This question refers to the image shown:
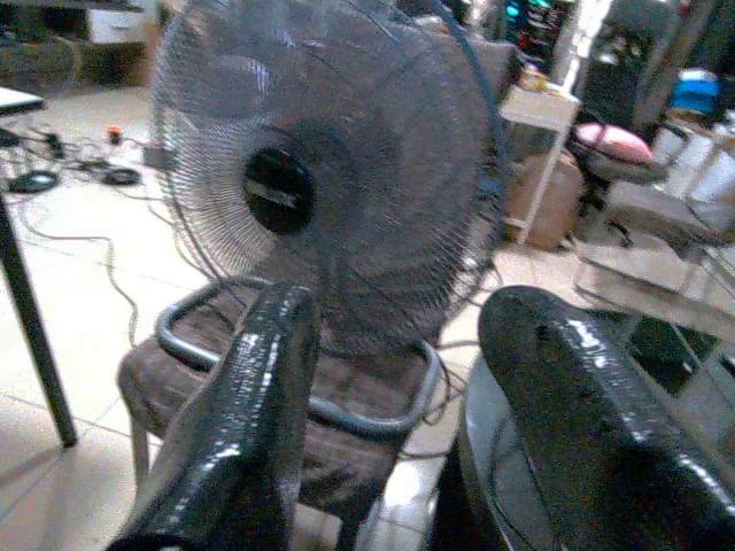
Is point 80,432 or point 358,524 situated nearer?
point 358,524

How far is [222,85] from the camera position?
1.492 ft

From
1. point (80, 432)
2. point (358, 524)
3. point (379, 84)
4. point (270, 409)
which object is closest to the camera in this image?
point (270, 409)

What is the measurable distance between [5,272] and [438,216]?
2.389ft

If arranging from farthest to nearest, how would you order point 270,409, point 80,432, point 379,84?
1. point 80,432
2. point 379,84
3. point 270,409

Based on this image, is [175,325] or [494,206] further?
[175,325]

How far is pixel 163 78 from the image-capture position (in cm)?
46.7

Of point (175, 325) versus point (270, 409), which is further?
point (175, 325)

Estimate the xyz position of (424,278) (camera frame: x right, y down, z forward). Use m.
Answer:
(0.058, 0.008, 0.482)

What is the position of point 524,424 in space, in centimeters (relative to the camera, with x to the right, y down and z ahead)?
(2.8, 2.7, 8.3)

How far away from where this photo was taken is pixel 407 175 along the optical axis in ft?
1.44

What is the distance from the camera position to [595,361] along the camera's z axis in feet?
0.23

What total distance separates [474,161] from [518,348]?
36.3 centimetres

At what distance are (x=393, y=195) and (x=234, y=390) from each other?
39.7 cm

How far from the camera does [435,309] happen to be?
49.9 cm

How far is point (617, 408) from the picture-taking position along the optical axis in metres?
0.06

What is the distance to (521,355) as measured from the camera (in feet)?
0.28

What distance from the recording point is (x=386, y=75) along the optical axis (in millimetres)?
408

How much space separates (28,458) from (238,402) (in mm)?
1075

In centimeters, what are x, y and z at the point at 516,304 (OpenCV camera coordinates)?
(2.9, 0.7, 9.0)

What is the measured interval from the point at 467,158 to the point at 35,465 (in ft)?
3.13

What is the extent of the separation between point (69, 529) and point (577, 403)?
990 mm

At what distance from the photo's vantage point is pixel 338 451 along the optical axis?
0.55 meters
